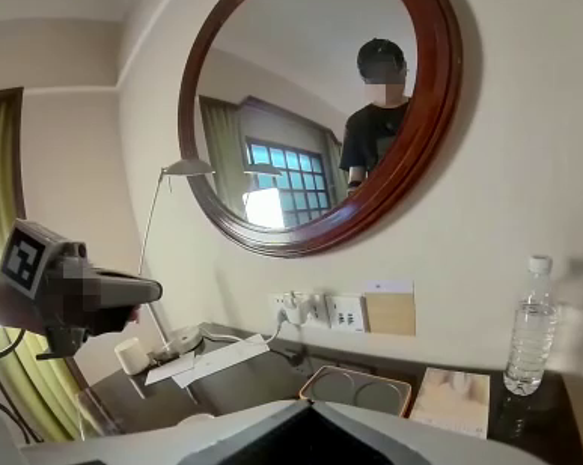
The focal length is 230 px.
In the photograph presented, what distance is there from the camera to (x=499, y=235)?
0.276 meters

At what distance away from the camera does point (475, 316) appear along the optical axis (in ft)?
0.995

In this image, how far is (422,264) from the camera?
362 mm

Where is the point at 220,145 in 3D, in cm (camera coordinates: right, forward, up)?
(-20.8, 66.6, 26.1)

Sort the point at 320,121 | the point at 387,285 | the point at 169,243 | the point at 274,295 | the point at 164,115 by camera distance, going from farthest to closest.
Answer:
the point at 169,243, the point at 164,115, the point at 274,295, the point at 320,121, the point at 387,285

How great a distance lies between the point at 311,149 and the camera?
47.1 cm

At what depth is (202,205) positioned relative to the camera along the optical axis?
2.346 ft

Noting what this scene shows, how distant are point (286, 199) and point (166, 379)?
57.1cm

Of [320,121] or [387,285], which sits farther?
[320,121]

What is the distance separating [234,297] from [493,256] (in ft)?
2.363

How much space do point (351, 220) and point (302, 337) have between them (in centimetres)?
35.7

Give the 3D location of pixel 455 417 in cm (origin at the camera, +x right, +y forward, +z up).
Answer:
(23.1, 20.0, -24.9)

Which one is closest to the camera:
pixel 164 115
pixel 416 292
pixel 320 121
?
pixel 416 292

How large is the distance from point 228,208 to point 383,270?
46.6 centimetres

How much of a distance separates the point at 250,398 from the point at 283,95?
65.7cm

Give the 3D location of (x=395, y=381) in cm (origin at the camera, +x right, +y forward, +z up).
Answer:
(17.9, 30.8, -25.1)

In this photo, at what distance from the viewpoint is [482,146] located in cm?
28.2

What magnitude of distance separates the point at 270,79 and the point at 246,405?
718 mm

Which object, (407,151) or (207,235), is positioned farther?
(207,235)

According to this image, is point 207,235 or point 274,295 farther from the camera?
point 207,235

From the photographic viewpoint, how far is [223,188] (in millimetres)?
677

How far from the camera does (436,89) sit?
29.3 cm

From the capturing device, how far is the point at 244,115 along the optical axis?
590 millimetres
